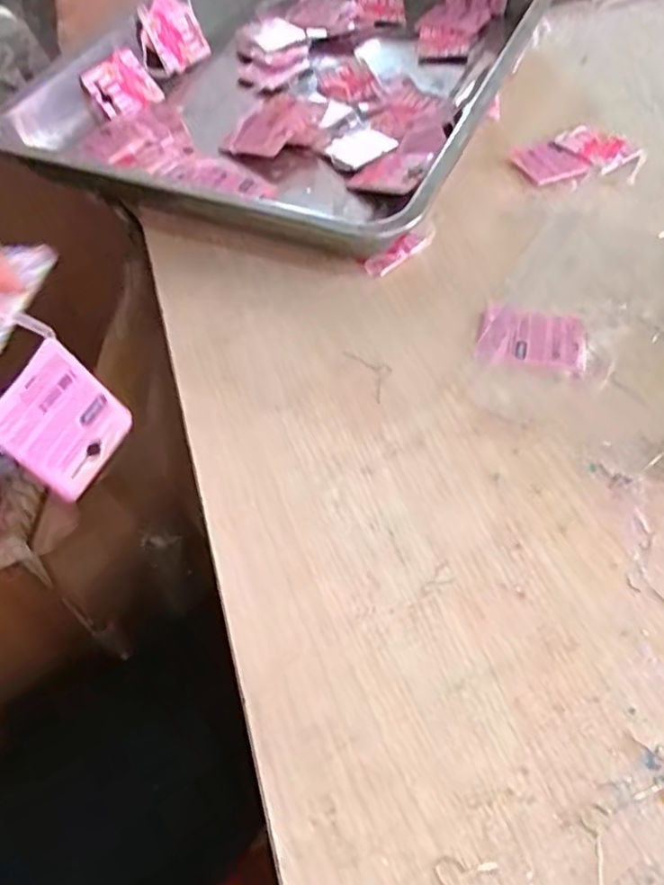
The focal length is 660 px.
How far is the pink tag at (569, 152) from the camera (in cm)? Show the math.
Endpoints: (510, 160), (643, 152)
Physical size ≈ 9.9 cm
Size in the image = √((643 − 510)² + (160 − 152)²) = 133 px
Distance from the camera = focal length × physical size / size in the image = 660 × 9.9 / 133 = 49.1 cm
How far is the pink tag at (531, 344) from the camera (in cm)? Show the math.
Endpoints: (477, 333), (586, 347)
Physical size ≈ 6.3 cm
Size in the image = √((586 − 477)² + (347 − 333)²) = 110 px
Distance from the camera = focal length × physical size / size in the image = 660 × 6.3 / 110 = 37.8 cm
